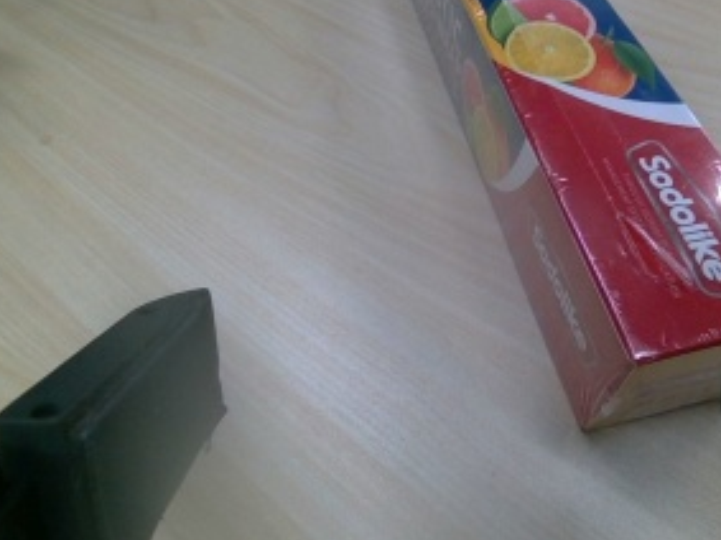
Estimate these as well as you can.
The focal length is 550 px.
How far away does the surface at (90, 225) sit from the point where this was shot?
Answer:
22.8 cm
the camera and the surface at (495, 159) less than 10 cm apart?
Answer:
no
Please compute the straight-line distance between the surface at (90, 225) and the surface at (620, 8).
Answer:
26.6 cm
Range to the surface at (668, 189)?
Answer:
14.1 cm
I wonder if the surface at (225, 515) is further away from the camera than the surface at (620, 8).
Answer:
no
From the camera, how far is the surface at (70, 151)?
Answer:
25.4 cm
